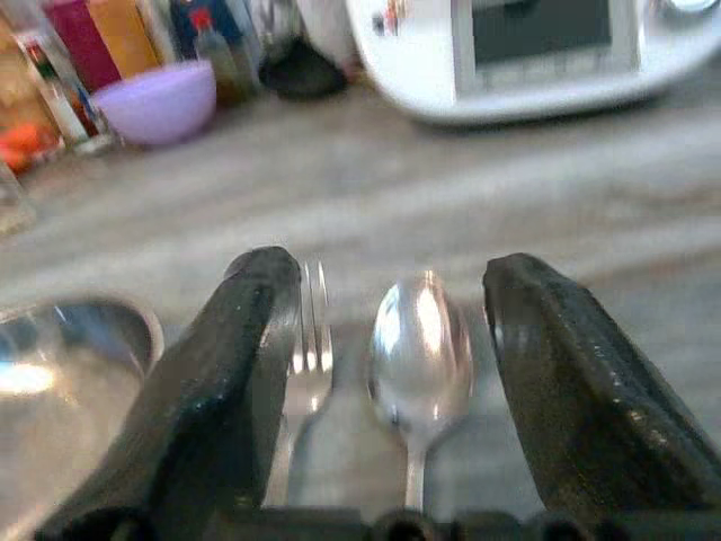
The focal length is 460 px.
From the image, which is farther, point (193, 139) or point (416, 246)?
point (193, 139)

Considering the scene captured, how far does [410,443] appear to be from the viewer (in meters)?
0.15

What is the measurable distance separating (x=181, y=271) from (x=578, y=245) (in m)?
0.22

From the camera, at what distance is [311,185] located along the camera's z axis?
0.34 m

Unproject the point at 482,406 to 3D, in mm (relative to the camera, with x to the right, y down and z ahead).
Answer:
(44, 50, 159)

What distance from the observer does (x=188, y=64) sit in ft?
1.75

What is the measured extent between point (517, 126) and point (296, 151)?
0.609ft

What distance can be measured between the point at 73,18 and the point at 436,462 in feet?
2.10

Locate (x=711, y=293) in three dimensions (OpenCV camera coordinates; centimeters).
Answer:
(13.9, 1.2, 17.8)

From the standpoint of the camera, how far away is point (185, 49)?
56.4 centimetres

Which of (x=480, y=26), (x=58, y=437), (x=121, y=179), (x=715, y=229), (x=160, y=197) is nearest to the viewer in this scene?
(x=58, y=437)

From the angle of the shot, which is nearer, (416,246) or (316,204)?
(416,246)

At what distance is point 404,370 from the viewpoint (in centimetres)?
16.3

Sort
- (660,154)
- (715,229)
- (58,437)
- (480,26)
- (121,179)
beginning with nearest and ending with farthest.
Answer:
1. (58,437)
2. (715,229)
3. (660,154)
4. (480,26)
5. (121,179)

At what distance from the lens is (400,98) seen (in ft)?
1.12

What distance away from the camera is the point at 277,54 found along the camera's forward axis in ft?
1.70

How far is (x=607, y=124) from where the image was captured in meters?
0.32

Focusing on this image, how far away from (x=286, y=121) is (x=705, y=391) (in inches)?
16.96

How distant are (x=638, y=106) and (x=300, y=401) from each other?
32.1 cm

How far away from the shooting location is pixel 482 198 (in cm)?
27.4

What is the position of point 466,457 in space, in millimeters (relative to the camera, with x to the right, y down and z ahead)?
(35, 62, 146)

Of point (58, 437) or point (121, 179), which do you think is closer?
point (58, 437)

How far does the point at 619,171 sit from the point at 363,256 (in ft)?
0.52
